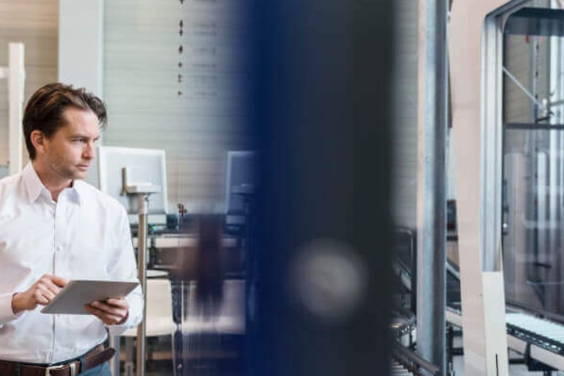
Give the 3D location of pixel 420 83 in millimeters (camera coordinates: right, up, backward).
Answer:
(77, 58, -425)

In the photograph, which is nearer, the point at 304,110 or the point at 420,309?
the point at 304,110

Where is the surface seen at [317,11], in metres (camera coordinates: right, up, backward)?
(0.02, 0.08, -0.37)

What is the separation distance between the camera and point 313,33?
1.22 feet

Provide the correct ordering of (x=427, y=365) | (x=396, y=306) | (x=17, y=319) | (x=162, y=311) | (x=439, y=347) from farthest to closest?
(x=162, y=311) → (x=439, y=347) → (x=427, y=365) → (x=17, y=319) → (x=396, y=306)

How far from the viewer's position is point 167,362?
3.07 m

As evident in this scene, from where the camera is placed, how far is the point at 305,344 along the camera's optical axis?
1.22 ft

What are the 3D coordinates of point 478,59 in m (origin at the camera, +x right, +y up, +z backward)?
(0.79, 0.52, -3.08)

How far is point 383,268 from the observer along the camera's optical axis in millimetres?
354

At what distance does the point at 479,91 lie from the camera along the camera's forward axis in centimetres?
310

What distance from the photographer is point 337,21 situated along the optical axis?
0.37m

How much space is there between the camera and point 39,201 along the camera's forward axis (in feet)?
6.79

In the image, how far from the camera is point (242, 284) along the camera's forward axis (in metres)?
0.42

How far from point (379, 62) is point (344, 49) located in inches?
0.7

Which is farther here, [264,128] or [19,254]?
[19,254]

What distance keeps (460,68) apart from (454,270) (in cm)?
254

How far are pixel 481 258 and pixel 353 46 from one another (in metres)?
2.91

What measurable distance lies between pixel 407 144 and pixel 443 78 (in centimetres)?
237

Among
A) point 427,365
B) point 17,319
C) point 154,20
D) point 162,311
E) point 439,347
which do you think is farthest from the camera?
point 162,311

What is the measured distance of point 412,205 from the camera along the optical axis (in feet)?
1.22

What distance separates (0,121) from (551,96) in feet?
18.4

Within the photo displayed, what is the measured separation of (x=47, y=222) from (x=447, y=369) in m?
2.44

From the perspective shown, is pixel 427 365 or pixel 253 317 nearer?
pixel 253 317
